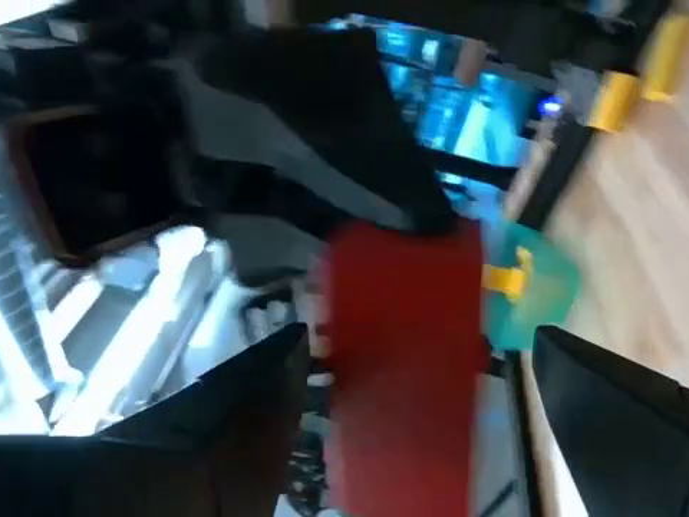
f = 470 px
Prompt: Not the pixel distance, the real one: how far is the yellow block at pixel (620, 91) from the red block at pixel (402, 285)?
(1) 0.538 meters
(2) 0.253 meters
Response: 1

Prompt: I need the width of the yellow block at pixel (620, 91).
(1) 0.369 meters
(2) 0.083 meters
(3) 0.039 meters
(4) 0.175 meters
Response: 3

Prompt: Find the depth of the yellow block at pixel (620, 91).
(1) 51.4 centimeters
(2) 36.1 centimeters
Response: 1

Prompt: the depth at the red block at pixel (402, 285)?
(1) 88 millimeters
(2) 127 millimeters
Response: 1

